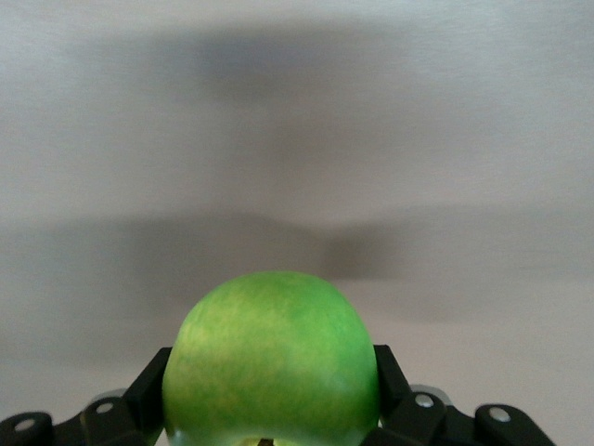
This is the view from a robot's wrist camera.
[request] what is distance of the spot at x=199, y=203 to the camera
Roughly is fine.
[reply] Roughly 21 cm.
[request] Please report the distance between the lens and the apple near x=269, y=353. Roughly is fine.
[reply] Roughly 11 cm.
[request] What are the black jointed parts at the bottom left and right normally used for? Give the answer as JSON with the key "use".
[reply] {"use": "gripping objects"}
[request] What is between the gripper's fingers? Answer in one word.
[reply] Apple
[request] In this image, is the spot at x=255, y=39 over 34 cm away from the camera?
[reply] No.
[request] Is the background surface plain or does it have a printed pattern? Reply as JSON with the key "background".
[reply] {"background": "plain"}
